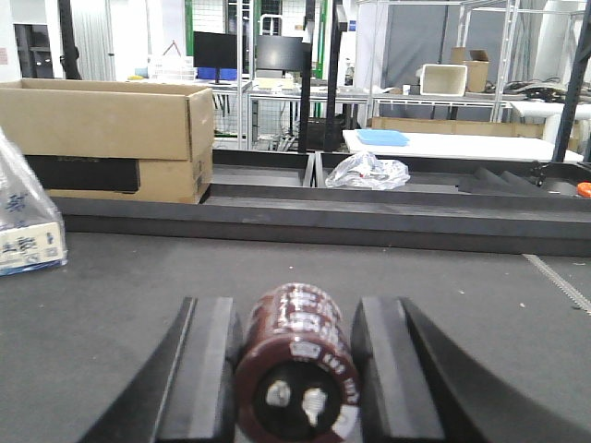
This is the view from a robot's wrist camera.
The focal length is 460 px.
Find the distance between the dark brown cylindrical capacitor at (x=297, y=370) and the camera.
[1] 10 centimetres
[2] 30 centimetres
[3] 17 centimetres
1
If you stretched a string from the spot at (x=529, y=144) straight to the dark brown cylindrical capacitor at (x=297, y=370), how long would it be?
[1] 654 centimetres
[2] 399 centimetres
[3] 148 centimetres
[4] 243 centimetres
4
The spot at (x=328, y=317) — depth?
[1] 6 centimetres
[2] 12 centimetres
2
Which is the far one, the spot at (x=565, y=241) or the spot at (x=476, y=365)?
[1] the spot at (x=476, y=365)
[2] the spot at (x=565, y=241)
2
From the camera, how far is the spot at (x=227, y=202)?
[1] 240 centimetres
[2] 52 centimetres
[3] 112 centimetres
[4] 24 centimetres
3
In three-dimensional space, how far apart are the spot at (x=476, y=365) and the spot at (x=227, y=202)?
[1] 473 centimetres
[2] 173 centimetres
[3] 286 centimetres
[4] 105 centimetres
4
